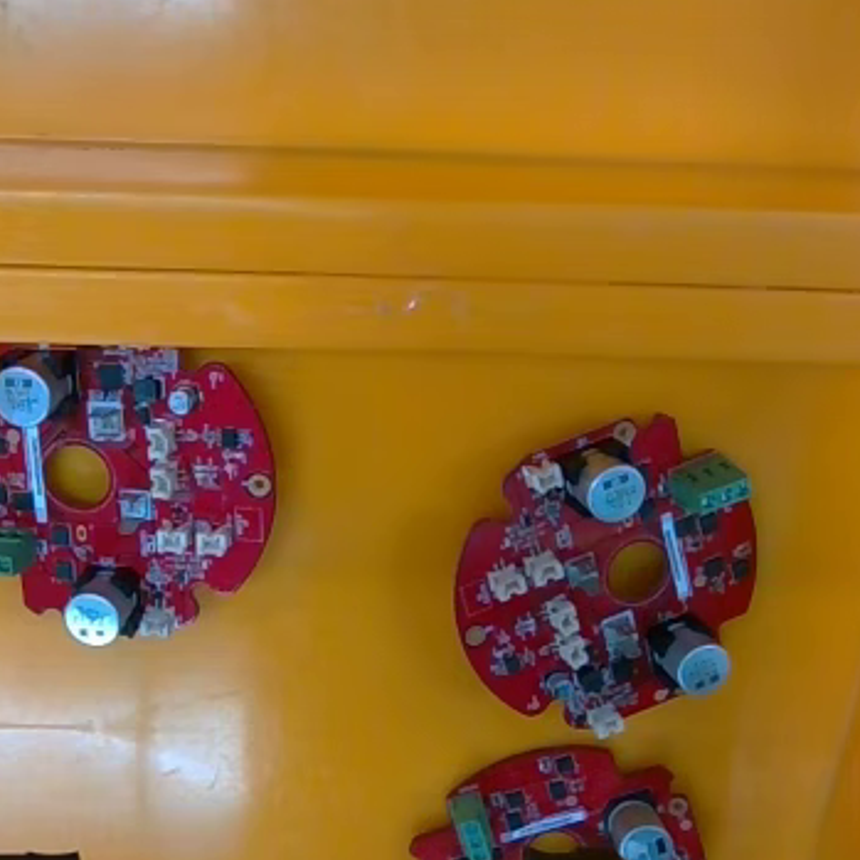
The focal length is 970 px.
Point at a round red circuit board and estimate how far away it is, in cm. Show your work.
Pixel: (540, 604)
Edges: (461, 642), (752, 515)
Size in pixels = √((752 - 461)² + (642 - 515)²) = 318 px
Real size ≈ 9.1 cm
Depth = focal length · real size / size in pixels = 970 · 9.1 / 318 = 27.8 cm
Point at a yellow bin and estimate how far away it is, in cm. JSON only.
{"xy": [641, 35], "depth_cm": 23.6}
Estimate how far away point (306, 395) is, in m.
0.263
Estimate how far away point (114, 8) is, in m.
0.232
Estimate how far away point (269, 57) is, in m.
0.236
